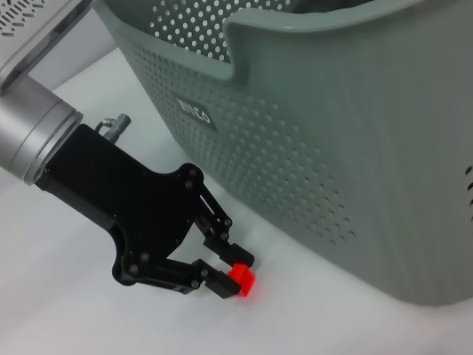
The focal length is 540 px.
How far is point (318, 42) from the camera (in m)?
0.19
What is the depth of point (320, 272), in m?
0.35
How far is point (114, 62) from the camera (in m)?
0.75
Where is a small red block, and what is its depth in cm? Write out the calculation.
Pixel: (240, 278)
Edge pixels: (235, 263), (249, 293)
Size in pixels = √((249 − 235)² + (293 − 263)²) = 33 px
True size ≈ 2.1 cm
Depth = focal length × true size ÷ size in pixels = 540 × 2.1 ÷ 33 = 34.4 cm
